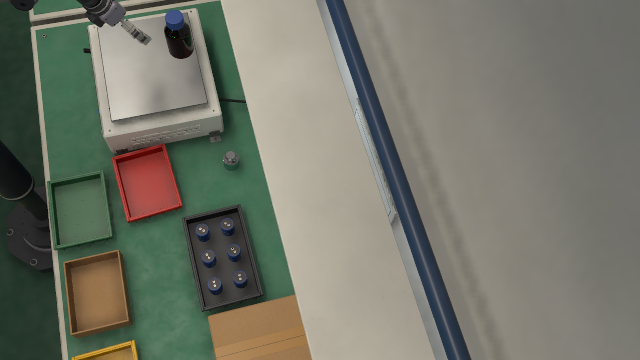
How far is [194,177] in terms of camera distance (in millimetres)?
1692

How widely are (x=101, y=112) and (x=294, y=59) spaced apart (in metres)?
0.78

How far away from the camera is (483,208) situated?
0.70 m

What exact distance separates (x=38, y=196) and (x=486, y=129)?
191.8 cm

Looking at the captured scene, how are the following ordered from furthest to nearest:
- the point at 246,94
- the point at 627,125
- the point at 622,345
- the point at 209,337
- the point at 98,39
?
the point at 98,39 → the point at 209,337 → the point at 246,94 → the point at 622,345 → the point at 627,125

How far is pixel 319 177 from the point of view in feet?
3.23

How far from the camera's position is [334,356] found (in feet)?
2.85

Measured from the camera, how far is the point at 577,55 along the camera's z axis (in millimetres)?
474

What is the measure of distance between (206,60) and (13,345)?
53.40 inches

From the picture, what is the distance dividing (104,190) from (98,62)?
14.47 inches

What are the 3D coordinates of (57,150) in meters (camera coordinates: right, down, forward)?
(-0.742, -0.083, 1.698)

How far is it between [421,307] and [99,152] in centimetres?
108.5

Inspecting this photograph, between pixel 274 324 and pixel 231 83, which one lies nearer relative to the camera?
pixel 274 324

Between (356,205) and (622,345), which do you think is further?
(356,205)

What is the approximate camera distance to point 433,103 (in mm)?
786

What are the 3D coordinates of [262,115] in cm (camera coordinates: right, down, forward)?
(-9.8, -11.0, 102.6)

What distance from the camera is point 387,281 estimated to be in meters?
0.92

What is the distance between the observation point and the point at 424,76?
2.612ft

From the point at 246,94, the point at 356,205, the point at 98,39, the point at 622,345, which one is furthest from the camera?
the point at 98,39

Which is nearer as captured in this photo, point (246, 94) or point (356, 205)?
point (356, 205)

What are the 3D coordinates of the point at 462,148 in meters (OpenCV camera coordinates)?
(0.172, -0.038, 0.726)

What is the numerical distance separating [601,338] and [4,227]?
7.944ft

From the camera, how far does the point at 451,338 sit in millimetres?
745
